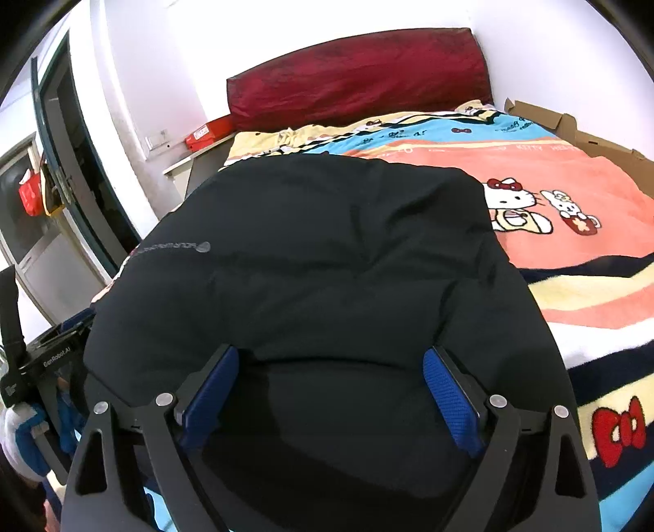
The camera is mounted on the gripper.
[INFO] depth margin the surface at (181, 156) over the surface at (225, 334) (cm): 105
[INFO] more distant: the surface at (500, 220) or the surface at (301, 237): surface at (500, 220)
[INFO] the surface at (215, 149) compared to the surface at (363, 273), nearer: surface at (363, 273)
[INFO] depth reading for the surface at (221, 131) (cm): 118
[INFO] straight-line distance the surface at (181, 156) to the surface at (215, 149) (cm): 23
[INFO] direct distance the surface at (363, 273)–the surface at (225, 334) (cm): 9
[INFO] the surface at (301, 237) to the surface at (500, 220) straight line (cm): 30
